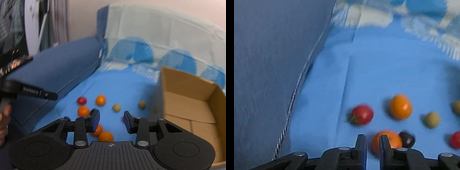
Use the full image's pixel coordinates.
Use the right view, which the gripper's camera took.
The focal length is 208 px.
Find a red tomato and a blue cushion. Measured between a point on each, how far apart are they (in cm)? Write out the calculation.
Red tomato: pixel (362, 115), depth ≈ 29.0 cm
Blue cushion: pixel (240, 56), depth ≈ 12.7 cm
Gap across the image ≈ 10.1 cm
Depth gap = 29.0 − 12.7 = 16.3 cm
Total distance = √(gap across the image² + depth gap²) = √(10.1² + 16.3²) = 19.2 cm
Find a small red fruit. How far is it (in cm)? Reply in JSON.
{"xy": [458, 140], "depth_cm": 31.8}
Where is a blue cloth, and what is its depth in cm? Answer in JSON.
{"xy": [394, 75], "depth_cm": 41.0}
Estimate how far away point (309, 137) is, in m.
0.26
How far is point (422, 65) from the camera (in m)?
0.47
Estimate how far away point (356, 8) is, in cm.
57.1
